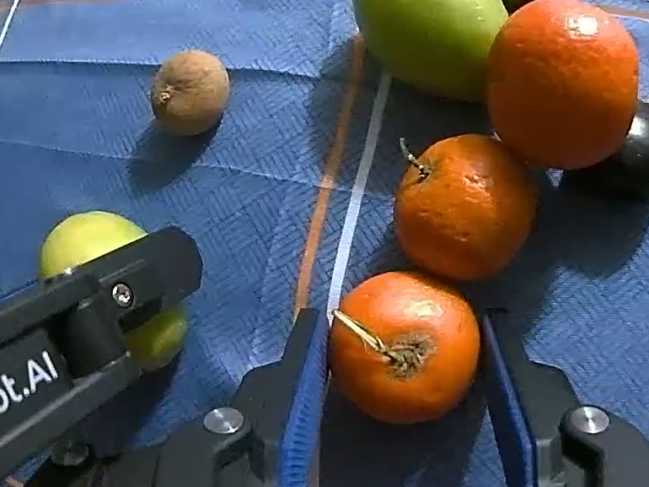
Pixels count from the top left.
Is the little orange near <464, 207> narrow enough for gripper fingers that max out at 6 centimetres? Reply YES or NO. YES
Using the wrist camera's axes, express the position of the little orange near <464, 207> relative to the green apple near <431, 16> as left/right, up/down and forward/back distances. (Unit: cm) 0.6 centimetres to the right, 4.9 centimetres down, 1.6 centimetres back
